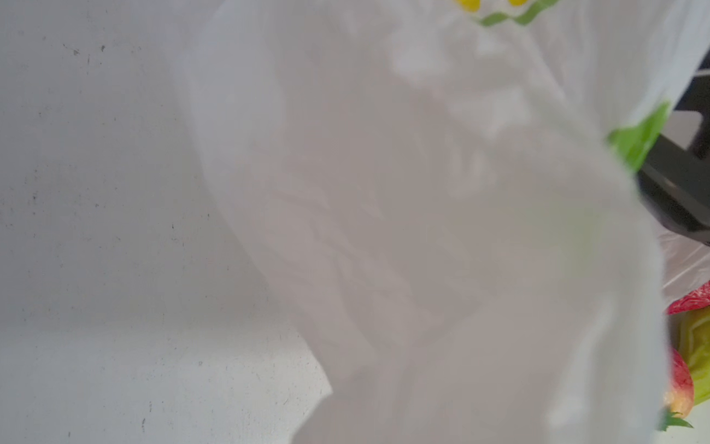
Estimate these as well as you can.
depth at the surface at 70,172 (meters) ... 0.242
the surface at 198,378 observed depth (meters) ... 0.233
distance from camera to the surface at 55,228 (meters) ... 0.234
